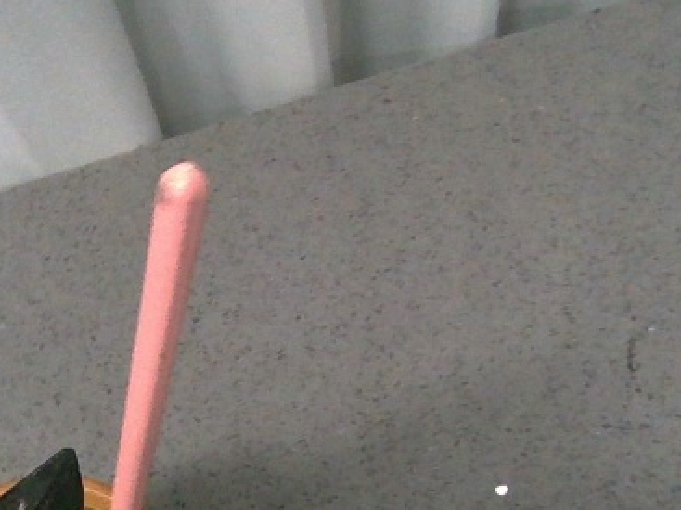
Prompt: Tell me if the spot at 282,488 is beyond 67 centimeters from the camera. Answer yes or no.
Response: No

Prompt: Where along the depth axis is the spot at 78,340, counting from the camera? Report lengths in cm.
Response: Approx. 34.7 centimeters

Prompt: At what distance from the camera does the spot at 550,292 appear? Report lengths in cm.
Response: Approx. 34.5 centimeters

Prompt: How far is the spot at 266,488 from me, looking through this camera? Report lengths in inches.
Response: Approx. 11.8 inches

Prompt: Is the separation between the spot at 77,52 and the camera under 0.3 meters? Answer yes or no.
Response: No

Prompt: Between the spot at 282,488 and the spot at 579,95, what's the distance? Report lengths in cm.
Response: Approx. 27.0 centimeters

